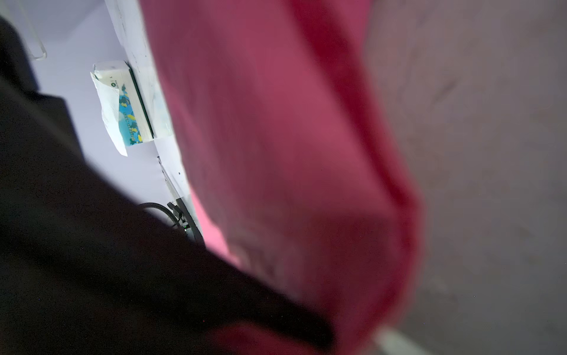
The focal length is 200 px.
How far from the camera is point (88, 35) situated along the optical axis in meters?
0.410

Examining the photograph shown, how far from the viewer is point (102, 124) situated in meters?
0.480

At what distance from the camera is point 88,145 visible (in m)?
0.480

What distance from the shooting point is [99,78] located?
352 mm

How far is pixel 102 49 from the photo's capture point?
42.9 cm

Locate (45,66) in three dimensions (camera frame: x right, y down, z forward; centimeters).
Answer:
(-46.2, -19.5, 39.2)

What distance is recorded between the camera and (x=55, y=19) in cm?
37.6

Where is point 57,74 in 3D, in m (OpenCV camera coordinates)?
(-0.454, -0.186, 0.404)

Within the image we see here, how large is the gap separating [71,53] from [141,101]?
17.1 cm

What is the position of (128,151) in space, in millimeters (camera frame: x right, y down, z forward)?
(-409, -50, 539)

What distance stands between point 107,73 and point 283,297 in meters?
0.478

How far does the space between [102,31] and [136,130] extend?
209 millimetres

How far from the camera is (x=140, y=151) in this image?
55.6 cm

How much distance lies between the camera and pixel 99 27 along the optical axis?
415mm

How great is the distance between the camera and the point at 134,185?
0.581m
